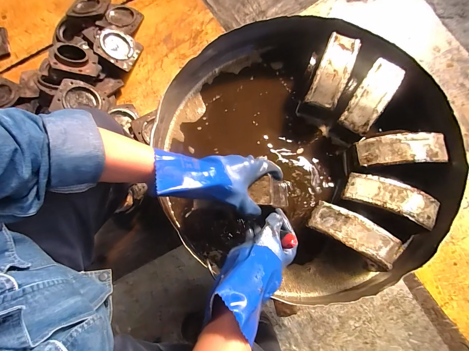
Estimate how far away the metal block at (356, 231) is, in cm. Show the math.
Edge pixels: (314, 208), (397, 258)
Real span ≈ 18.1 cm
Apparent span = √((397 − 314)² + (258 − 208)²) = 97 px
Focal length ≈ 250 px
Depth = focal length × real span / apparent span = 250 × 18.1 / 97 = 46.6 cm
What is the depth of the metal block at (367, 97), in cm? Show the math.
Edge pixels: (394, 64), (349, 130)
Real span ≈ 16.4 cm
Apparent span = √((394 − 349)² + (130 − 64)²) = 80 px
Depth = focal length × real span / apparent span = 250 × 16.4 / 80 = 51.2 cm
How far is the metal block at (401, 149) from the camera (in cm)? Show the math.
Edge pixels: (355, 151), (445, 145)
Real span ≈ 17.6 cm
Apparent span = √((445 − 355)² + (151 − 145)²) = 90 px
Depth = focal length × real span / apparent span = 250 × 17.6 / 90 = 48.9 cm
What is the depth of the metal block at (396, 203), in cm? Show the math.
Edge pixels: (346, 181), (437, 214)
Real span ≈ 18.3 cm
Apparent span = √((437 − 346)² + (214 − 181)²) = 97 px
Depth = focal length × real span / apparent span = 250 × 18.3 / 97 = 47.2 cm
